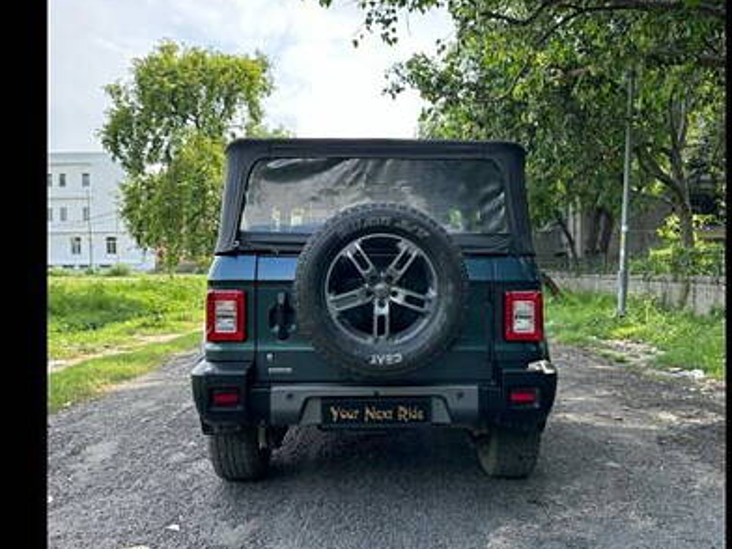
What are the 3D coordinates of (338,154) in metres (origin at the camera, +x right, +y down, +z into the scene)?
(-0.15, -0.69, 3.99)

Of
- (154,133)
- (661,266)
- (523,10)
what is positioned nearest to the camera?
(523,10)

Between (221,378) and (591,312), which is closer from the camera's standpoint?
(221,378)

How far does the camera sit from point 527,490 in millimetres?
3965

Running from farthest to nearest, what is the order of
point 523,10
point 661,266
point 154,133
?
point 154,133 → point 661,266 → point 523,10

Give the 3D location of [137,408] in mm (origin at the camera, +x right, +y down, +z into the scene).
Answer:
(-2181, 1276, 6645)

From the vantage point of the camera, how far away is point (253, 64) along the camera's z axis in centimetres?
3755

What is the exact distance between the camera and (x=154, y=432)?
5.62m

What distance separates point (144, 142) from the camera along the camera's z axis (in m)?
33.4

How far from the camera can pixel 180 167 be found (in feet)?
88.6

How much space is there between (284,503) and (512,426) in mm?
1317

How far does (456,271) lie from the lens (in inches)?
137

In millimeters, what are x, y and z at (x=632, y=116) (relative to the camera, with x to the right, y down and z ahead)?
(4900, -2903, 12693)

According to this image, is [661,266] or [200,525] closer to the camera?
[200,525]

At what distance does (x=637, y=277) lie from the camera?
16.1m

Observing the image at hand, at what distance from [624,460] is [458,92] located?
9.92 meters

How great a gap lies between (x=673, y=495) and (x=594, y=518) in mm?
665

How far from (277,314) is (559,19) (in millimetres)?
6838

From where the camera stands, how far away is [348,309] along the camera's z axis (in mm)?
3606

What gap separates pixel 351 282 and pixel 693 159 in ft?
67.4

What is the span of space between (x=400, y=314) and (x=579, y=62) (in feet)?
22.3

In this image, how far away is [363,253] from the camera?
3581 millimetres

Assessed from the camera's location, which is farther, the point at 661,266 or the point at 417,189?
the point at 661,266
